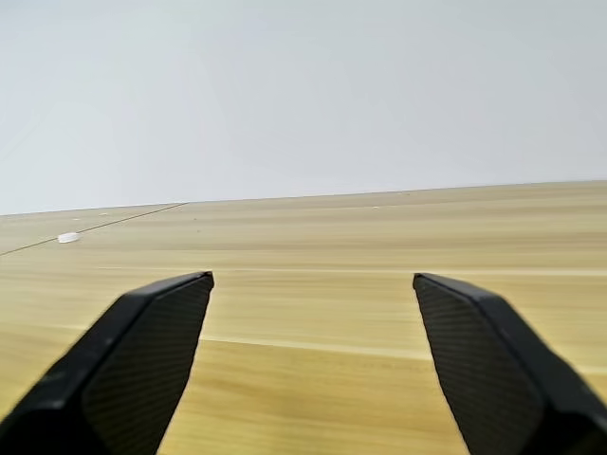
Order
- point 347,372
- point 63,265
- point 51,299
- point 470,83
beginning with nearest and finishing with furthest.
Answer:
point 347,372
point 51,299
point 63,265
point 470,83

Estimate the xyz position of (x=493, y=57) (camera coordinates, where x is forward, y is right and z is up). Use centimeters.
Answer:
(46.6, 30.6, 30.8)

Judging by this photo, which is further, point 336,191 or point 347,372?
point 336,191

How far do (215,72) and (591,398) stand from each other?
0.646m

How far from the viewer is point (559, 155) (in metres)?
0.499

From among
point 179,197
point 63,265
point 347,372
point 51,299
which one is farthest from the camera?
point 179,197

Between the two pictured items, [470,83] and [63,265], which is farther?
[470,83]

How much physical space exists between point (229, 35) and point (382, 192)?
401 millimetres

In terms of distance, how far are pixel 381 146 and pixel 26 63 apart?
30.23 inches

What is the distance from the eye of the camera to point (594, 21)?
0.425 m

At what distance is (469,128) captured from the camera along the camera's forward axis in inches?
19.97

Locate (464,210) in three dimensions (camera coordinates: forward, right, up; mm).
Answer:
(428, 236, 53)

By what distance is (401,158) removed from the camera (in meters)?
0.544

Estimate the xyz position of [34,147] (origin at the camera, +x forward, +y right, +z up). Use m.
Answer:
(0.664, -0.634, 0.231)

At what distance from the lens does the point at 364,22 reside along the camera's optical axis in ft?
1.570

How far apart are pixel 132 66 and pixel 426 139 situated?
58.5cm

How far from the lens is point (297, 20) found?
1.621 ft

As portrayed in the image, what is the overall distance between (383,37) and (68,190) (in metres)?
0.762

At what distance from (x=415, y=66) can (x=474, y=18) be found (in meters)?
0.106

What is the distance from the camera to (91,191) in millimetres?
683

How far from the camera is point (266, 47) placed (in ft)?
1.689

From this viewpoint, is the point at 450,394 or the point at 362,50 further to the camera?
the point at 362,50

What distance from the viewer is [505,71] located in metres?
0.470
